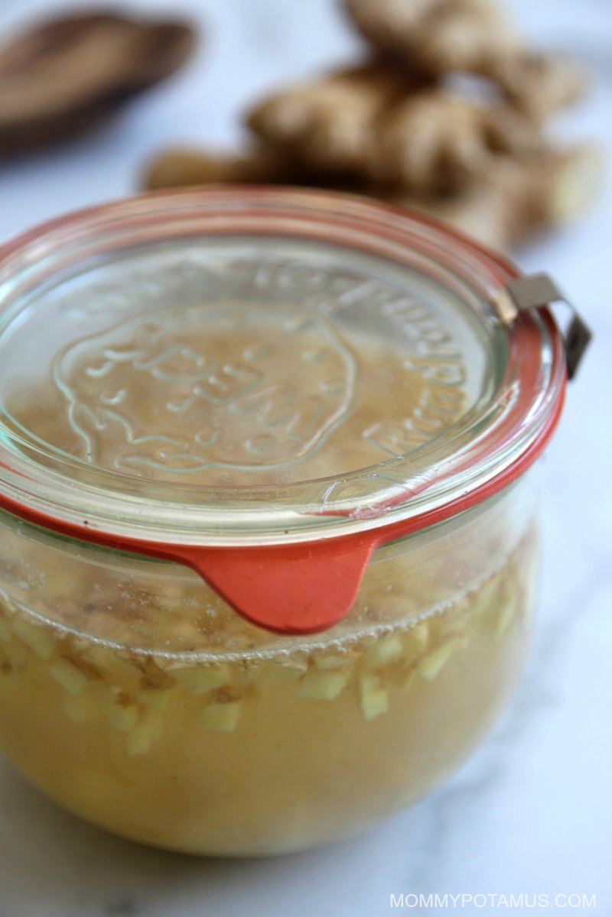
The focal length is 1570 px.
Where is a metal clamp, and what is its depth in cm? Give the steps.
Pixel: (538, 299)
Opposite edges: (510, 281), (585, 348)
Apparent span = sqrt((585 - 510)^2 + (348 - 281)^2) = 101 px
Actual span: about 1.9 cm
Depth = focal length * actual span / apparent span = 1570 * 1.9 / 101 = 29.5 cm
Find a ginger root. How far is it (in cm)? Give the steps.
Pixel: (468, 211)
Opposite edges: (148, 170), (593, 196)
Apparent span = sqrt((593 - 148)^2 + (196 - 170)^2) = 446 px
Actual span: about 12.9 cm
Depth = focal length * actual span / apparent span = 1570 * 12.9 / 446 = 45.4 cm
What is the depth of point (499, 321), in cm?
29.3
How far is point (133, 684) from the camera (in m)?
0.262
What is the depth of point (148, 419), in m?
0.281
